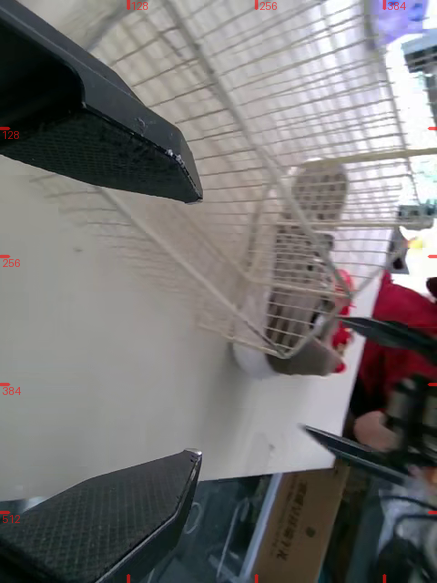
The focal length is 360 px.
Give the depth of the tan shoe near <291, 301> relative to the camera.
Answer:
Approximately 0.394 meters.
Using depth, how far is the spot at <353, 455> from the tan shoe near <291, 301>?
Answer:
Approximately 0.175 meters.
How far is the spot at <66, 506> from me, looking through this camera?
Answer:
Approximately 0.075 meters.
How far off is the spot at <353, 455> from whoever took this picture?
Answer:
Approximately 0.258 meters.
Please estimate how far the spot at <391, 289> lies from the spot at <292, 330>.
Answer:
Approximately 0.708 meters.
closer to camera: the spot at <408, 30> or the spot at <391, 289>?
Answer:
The spot at <408, 30>.
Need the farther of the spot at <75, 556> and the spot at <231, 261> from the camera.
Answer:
The spot at <231, 261>.
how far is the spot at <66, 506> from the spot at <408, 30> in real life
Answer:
Approximately 0.709 meters.
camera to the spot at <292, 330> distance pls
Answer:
Approximately 0.386 meters.
